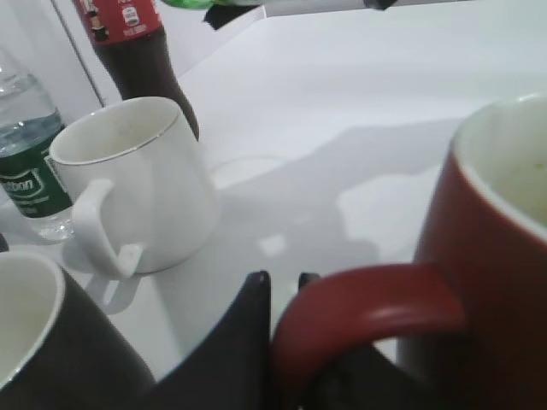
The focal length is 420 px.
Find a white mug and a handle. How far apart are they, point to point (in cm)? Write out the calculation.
White mug: pixel (138, 189), depth ≈ 24.1 cm
Handle: pixel (367, 302), depth ≈ 6.7 cm
Gap in the image plane ≈ 9.4 cm
Depth gap = 24.1 − 6.7 = 17.4 cm
Total distance = √(gap in the image plane² + depth gap²) = √(9.4² + 17.4²) = 19.8 cm
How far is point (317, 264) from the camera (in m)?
0.25
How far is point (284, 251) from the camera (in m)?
0.27
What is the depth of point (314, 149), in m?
0.36
